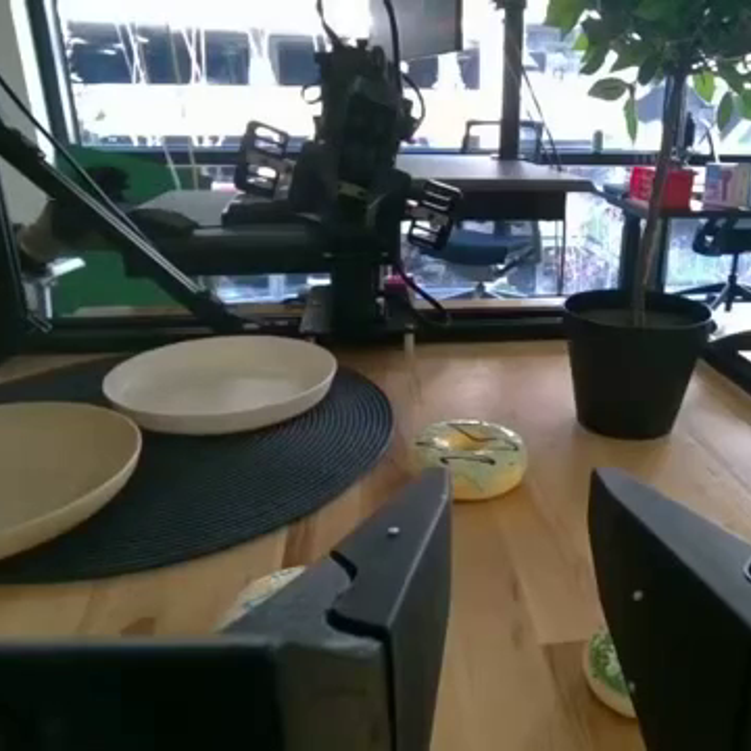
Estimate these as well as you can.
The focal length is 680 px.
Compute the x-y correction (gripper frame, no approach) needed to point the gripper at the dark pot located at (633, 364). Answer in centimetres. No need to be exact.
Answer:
right by 11 centimeters; down by 11 centimeters
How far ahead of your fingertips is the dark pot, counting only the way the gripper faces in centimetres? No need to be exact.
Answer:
about 39 centimeters
